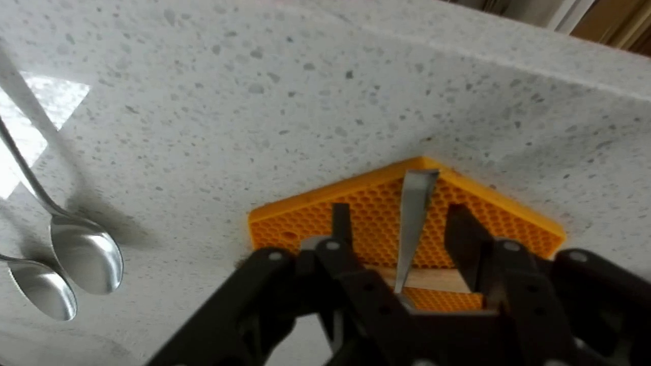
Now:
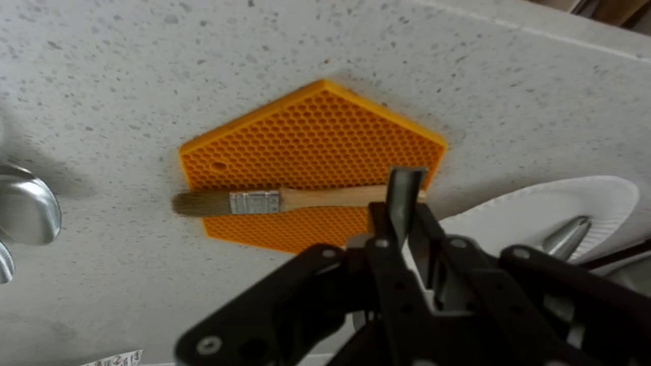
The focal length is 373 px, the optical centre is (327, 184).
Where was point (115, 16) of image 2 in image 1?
[197, 84]
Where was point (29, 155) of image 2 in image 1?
[99, 207]
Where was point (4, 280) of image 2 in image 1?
[65, 318]
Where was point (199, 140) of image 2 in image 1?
[270, 207]
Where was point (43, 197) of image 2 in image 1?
[108, 250]
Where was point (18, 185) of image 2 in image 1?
[86, 236]
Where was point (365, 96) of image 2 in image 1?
[470, 177]
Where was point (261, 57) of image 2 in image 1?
[352, 131]
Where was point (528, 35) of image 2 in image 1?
out of view
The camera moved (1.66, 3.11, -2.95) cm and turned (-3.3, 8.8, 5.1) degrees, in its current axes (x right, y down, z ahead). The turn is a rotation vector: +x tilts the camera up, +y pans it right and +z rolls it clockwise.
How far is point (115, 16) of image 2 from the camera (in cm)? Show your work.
Match in image 1: (197, 84)
Lens distortion: small
Corrected for the turn = (197, 84) rotated by (3.3, -8.8, -5.1) degrees = (115, 68)
Parallax in y = 68 - 16 = 52 px
Pixels from centre = 68 - 184 = -116 px
Depth = (focal length · move down - pixels from centre · move ahead) / parallax = (373 · 3.11 - (-116) · (-2.95)) / 52 = (1160.03 - 342.2) / 52 = 817.83 / 52 = 15.7 cm
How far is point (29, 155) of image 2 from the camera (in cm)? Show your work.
Match in image 1: (99, 207)
Lens distortion: small
Corrected for the turn = (99, 207) rotated by (3.3, -8.8, -5.1) degrees = (15, 212)
Parallax in y = 212 - 155 = 57 px
Pixels from centre = 212 - 184 = 28 px
Depth = (focal length · move down - pixels from centre · move ahead) / parallax = (373 · 3.11 - 28 · (-2.95)) / 57 = (1160.03 - (-82.6)) / 57 = 1242.63 / 57 = 21.8 cm
